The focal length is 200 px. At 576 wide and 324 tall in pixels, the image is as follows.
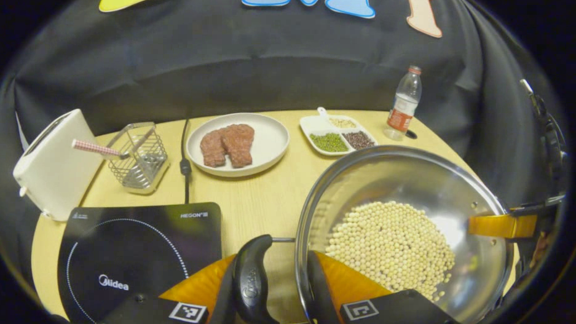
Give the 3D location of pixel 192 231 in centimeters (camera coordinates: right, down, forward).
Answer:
(-10.7, 9.0, 19.2)

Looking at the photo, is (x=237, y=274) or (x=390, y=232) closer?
(x=237, y=274)

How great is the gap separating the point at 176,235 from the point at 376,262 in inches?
8.89

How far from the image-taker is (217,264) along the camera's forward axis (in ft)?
0.37

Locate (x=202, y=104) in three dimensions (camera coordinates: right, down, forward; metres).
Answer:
(-0.229, -0.182, 0.478)

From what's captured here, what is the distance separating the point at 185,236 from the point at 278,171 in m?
0.22

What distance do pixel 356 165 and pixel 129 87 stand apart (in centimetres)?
57.4

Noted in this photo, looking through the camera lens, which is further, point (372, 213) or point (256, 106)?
point (256, 106)

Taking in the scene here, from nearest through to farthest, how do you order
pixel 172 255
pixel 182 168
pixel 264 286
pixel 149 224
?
pixel 264 286
pixel 172 255
pixel 149 224
pixel 182 168

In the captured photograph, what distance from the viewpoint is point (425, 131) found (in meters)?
0.53

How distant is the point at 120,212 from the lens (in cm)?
19.3

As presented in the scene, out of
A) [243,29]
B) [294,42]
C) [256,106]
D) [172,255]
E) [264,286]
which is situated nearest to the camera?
[264,286]

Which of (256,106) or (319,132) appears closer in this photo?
(319,132)

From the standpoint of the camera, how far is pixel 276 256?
22.9 centimetres

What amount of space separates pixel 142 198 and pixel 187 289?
0.30 m

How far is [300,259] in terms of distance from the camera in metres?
0.11

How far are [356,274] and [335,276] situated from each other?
0.045ft

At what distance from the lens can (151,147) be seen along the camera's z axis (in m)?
0.31

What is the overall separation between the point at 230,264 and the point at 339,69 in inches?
22.24

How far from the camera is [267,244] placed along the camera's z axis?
135mm

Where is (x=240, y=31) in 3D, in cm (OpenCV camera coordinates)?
(-10.6, -36.0, 36.6)

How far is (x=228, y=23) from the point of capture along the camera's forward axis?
0.34m

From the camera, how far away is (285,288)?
193 millimetres
